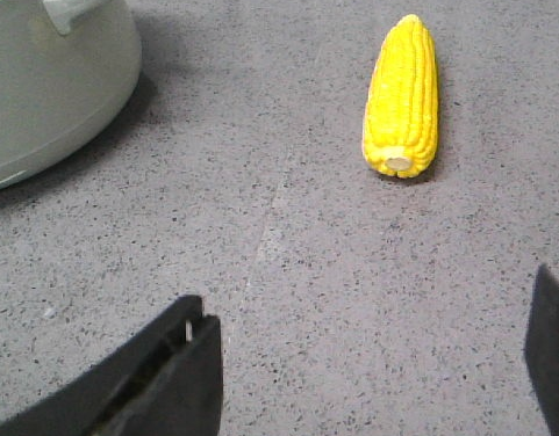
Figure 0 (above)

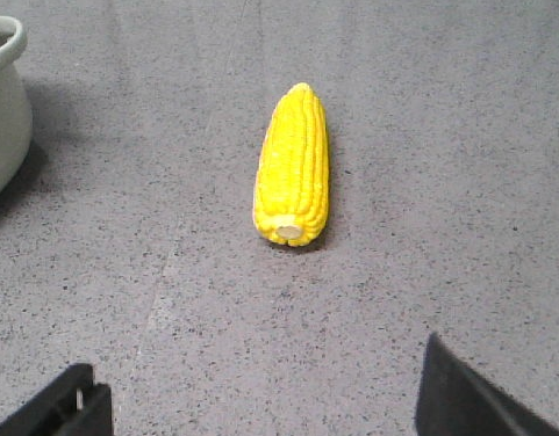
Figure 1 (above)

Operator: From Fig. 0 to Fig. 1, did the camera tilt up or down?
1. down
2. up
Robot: 2
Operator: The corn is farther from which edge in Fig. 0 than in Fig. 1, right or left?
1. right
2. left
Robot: 2
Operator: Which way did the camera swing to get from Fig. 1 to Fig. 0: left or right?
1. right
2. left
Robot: 2
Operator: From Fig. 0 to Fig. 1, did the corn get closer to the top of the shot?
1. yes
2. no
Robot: 2
